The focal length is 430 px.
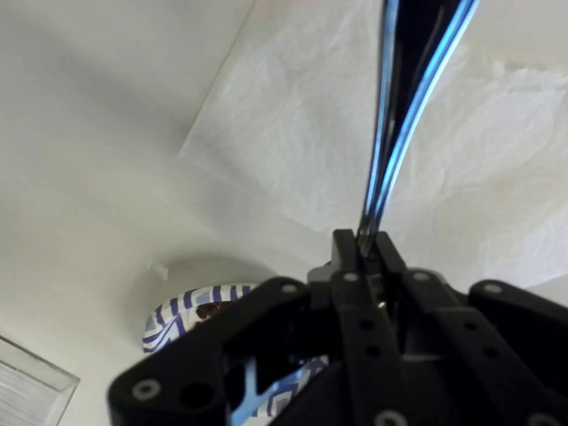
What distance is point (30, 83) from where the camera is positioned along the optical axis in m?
0.23

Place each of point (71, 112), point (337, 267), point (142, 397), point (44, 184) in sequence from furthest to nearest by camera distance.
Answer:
point (44, 184) → point (71, 112) → point (337, 267) → point (142, 397)

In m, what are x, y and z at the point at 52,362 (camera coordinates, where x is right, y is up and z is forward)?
(-0.213, -0.138, 0.397)

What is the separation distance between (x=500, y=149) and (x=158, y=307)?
0.850 feet

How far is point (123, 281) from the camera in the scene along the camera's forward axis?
1.053 feet

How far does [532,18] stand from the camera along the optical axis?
0.649 feet

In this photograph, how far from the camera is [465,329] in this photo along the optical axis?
9.7 cm

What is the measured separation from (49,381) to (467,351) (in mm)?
423

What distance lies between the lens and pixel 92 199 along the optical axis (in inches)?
10.90

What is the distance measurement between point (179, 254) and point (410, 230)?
15.5 centimetres

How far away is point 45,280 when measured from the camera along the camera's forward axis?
32.9cm

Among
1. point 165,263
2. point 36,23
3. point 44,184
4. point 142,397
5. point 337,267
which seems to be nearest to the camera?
point 142,397

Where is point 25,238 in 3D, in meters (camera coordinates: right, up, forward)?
(-0.181, -0.018, 0.303)

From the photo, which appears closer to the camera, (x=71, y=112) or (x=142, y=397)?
(x=142, y=397)

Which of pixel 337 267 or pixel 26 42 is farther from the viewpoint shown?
pixel 26 42

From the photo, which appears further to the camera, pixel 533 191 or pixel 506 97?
pixel 533 191

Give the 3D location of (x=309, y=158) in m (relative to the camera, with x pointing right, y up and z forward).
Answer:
(0.014, 0.031, 0.247)

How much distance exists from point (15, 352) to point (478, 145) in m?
0.41

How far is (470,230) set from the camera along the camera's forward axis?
0.878ft

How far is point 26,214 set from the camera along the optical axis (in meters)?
0.29

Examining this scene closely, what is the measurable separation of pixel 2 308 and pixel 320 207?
0.921ft

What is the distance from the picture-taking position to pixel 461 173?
246 mm

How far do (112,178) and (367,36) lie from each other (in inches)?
6.67
